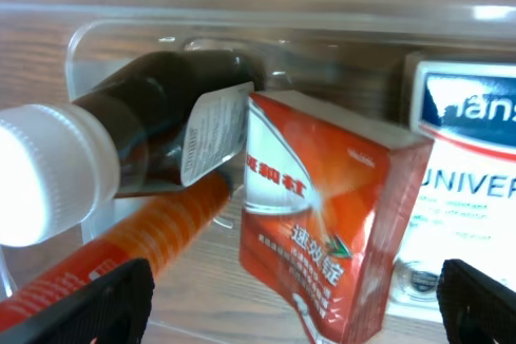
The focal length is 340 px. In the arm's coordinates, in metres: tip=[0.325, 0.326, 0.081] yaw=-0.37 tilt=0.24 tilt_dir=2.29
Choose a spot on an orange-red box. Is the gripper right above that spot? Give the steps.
Orange-red box: at (333, 170)
Going straight down, the gripper lands at: (309, 220)
Gap right in the image ≈ 0.008 m
Gap up in the image ≈ 0.020 m
Image right, in the arm's axes = (cos(yaw), sin(yaw)) = (cos(-0.37), sin(-0.37)) = (0.932, -0.362)
Image up, in the arm's axes = (-sin(yaw), cos(yaw)) = (0.362, 0.932)
Move = gap right × image right + gap up × image up = 0.008 × (0.932, -0.362) + 0.020 × (0.362, 0.932) = (0.015, 0.016) m
Target = tip + move = (0.325, 0.326) + (0.015, 0.016) = (0.340, 0.342) m
Length of the move = √(0.015² + 0.016²) = 0.022 m
Lined up (within 0.02 m)? 0.022 ≥ 0.02, so no
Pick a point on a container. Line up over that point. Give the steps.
Container: at (48, 36)
Going straight down, the gripper lands at: (309, 220)
Gap right in the image ≈ -0.160 m
Gap up in the image ≈ 0.064 m
Image right, in the arm's axes = (cos(yaw), sin(yaw)) = (cos(-0.37), sin(-0.37)) = (0.932, -0.362)
Image up, in the arm's axes = (-sin(yaw), cos(yaw)) = (0.362, 0.932)
Move = gap right × image right + gap up × image up = -0.160 × (0.932, -0.362) + 0.064 × (0.362, 0.932) = (-0.126, 0.118) m
Target = tip + move = (0.325, 0.326) + (-0.126, 0.118) = (0.199, 0.444) m
Length of the move = √((-0.126)² + 0.118²) = 0.173 m
Lined up to begin with (within 0.02 m)? 0.173 ≥ 0.02, so no
